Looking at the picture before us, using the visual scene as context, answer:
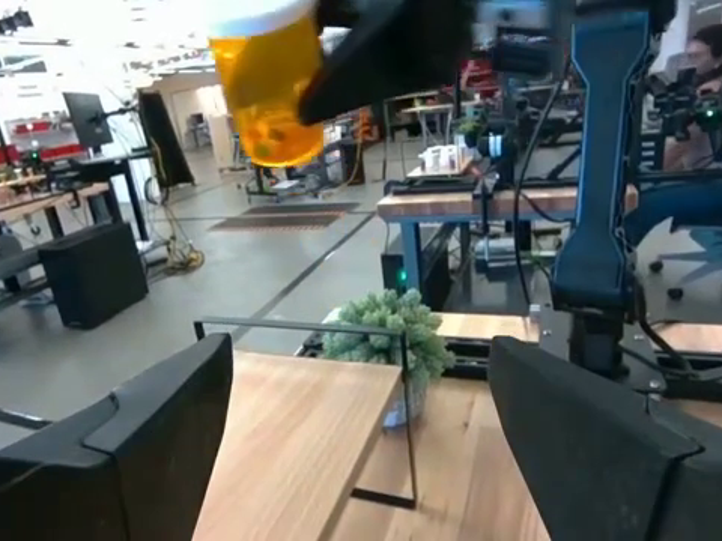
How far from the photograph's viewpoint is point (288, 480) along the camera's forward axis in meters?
0.289

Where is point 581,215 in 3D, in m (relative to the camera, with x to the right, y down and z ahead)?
(0.228, -0.057, 0.522)

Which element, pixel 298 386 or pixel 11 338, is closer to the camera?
pixel 298 386

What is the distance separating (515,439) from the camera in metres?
0.097

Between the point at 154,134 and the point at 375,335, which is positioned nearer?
the point at 375,335

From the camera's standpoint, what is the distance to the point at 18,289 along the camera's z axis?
10.538 ft

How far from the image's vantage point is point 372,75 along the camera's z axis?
0.199 meters

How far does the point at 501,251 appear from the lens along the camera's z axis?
8.996 ft

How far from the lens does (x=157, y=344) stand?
8.923 ft

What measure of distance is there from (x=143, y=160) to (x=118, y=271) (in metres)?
1.435

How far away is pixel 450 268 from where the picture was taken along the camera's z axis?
257.4cm

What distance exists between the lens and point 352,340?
51.8 centimetres

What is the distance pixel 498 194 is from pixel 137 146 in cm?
359.9

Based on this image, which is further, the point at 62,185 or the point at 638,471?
the point at 62,185

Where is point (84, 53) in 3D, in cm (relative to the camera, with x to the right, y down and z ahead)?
(-259.2, -204.3, 437.7)

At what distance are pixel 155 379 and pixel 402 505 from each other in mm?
424

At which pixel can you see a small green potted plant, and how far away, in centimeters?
(388, 334), 50.4 centimeters

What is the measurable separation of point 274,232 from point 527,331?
13.734 feet

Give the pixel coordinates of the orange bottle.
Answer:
(269, 87)
